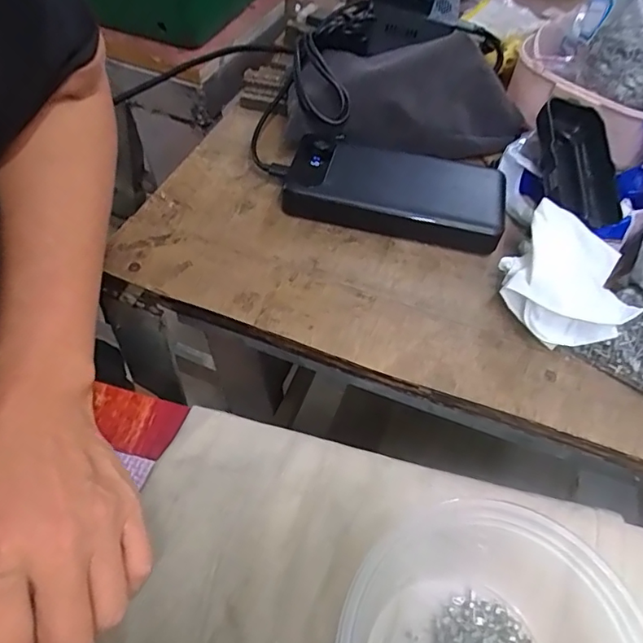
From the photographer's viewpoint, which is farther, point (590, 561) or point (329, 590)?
point (329, 590)

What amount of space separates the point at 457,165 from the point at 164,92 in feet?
1.23

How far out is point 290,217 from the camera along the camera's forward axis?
384 millimetres

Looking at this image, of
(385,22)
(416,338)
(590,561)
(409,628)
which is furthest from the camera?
(385,22)

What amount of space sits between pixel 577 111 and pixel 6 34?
0.38 metres

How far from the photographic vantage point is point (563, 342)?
0.32m

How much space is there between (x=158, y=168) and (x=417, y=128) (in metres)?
0.39

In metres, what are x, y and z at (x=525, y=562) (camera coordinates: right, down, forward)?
(0.108, 0.127, 0.279)

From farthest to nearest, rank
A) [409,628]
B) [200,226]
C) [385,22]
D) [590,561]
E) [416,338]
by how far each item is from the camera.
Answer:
[385,22]
[200,226]
[416,338]
[409,628]
[590,561]

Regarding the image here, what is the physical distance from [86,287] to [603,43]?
1.372 feet

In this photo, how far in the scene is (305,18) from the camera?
52.1 cm

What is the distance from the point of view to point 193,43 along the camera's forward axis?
1.879 ft

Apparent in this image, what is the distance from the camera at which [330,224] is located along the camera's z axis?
1.251 ft

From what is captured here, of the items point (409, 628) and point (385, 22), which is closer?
point (409, 628)

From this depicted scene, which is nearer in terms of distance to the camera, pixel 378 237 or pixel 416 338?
pixel 416 338

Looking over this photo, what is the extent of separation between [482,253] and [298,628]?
0.26 metres

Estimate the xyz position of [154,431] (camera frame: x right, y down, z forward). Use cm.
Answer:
(-10.0, 6.6, 31.6)

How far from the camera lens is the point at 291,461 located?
307mm

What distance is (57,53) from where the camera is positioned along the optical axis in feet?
0.87

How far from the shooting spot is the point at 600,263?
0.34m

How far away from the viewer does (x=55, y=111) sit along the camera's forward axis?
0.28m

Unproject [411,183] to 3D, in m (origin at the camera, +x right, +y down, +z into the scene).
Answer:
(0.064, -0.099, 0.378)

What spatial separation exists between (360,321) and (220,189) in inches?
6.17
